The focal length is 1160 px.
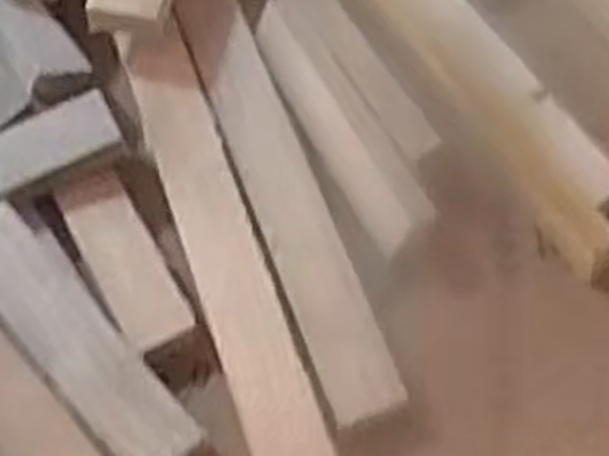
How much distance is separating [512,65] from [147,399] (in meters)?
0.26

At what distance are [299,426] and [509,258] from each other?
140mm

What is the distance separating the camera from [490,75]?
61.2 centimetres

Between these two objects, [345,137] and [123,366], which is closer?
[123,366]

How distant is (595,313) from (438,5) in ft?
0.62

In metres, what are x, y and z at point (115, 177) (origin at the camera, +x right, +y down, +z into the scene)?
(-0.097, -0.027, 0.611)

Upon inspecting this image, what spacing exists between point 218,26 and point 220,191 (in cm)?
10.6

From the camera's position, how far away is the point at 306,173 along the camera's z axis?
60.8 centimetres

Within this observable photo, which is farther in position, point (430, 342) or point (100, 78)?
point (100, 78)

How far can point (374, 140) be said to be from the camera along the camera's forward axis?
0.60 m

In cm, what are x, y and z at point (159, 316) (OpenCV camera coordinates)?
(-6.9, 4.3, 57.0)

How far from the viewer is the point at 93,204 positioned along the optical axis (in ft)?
1.98

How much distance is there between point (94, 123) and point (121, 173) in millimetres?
29

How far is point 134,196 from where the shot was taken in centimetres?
60.7

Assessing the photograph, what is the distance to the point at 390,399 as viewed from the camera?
553 millimetres

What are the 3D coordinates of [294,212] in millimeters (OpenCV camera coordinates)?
(-5, -8, 598)

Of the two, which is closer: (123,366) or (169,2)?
(123,366)

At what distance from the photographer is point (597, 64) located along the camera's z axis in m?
0.65

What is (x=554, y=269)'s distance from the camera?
0.59 m

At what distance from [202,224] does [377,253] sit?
0.09m

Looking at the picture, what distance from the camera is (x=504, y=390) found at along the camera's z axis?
56.5cm
